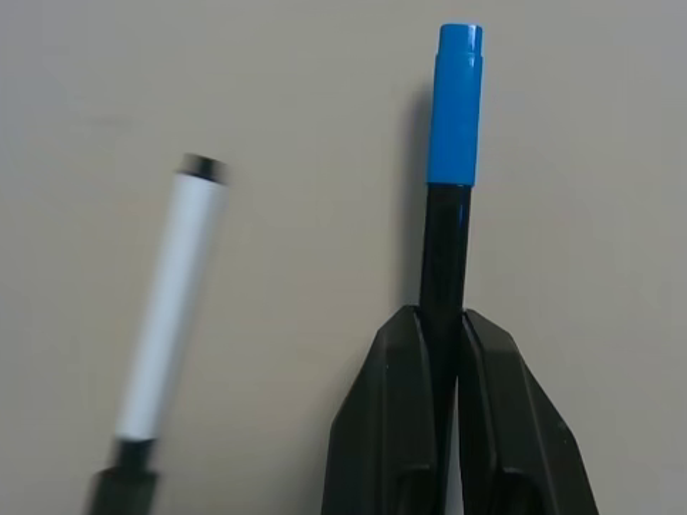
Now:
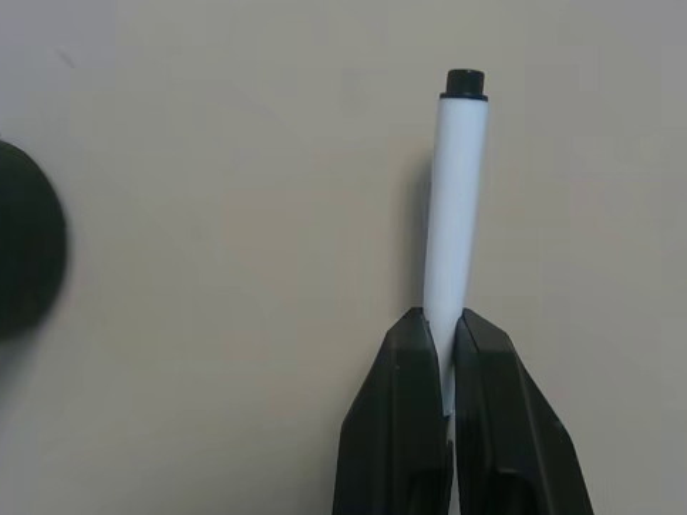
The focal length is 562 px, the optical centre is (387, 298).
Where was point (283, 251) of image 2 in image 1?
[64, 278]
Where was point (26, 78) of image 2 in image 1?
out of view
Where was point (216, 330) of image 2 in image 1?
out of view
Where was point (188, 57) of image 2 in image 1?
[8, 97]
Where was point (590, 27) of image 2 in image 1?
[333, 122]
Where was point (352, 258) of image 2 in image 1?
[119, 292]
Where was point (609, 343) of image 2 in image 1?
[320, 397]
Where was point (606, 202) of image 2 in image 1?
[330, 273]
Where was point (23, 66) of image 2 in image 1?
out of view
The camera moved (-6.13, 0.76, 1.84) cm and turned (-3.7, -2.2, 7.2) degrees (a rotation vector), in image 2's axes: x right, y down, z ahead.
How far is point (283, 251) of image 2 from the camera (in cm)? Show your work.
Same point in image 1: (64, 278)
Lens distortion: small
Without the rotation = (64, 278) rotated by (3.7, 2.2, -7.2) degrees = (89, 281)
Parallax in x = 89 − 283 = -194 px
Pixels from centre = 89 − 387 = -298 px
Depth = (focal length × move right − pixels from centre × move ahead) / parallax = (562 × (-6.13) − (-298) × 1.84) / (-194) = (-3445.06 − (-548.32)) / (-194) = -2896.74 / (-194) = 14.9 cm
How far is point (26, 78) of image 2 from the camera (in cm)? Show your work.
Same point in image 1: out of view, so can't triangulate
Depth ≈ 16.0 cm
